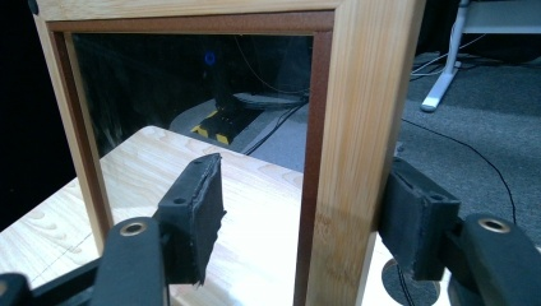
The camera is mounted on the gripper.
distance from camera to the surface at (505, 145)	116.0 cm
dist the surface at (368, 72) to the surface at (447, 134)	145.3 cm
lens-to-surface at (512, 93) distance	138.6 cm
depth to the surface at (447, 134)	127.9 cm
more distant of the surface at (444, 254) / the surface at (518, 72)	the surface at (518, 72)
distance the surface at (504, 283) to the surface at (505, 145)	146.4 cm
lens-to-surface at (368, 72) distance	6.7 cm
